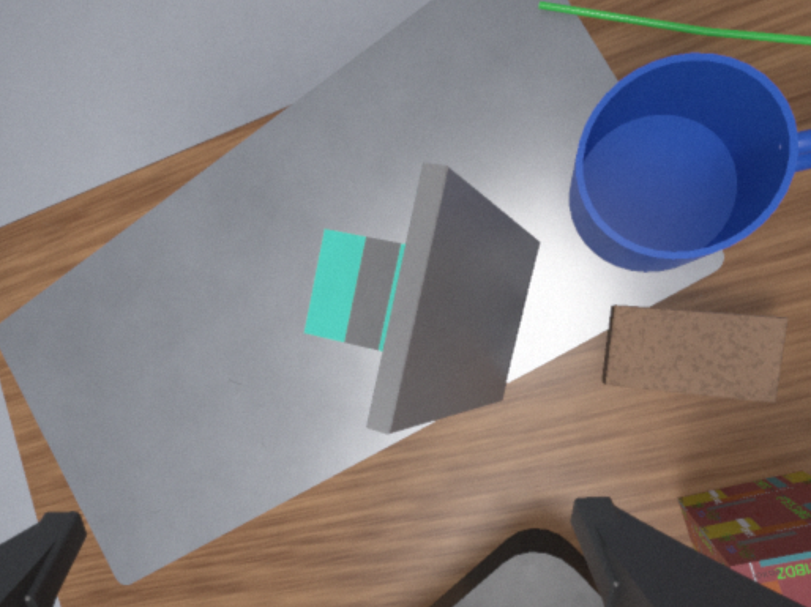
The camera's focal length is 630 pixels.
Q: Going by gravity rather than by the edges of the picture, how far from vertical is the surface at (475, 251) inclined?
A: 11 degrees
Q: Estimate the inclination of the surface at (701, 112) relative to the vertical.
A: 0 degrees
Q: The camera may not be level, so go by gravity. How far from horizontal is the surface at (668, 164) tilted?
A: 0 degrees
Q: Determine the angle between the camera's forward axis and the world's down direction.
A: 12 degrees
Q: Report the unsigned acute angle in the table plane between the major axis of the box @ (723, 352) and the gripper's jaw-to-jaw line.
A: 7 degrees
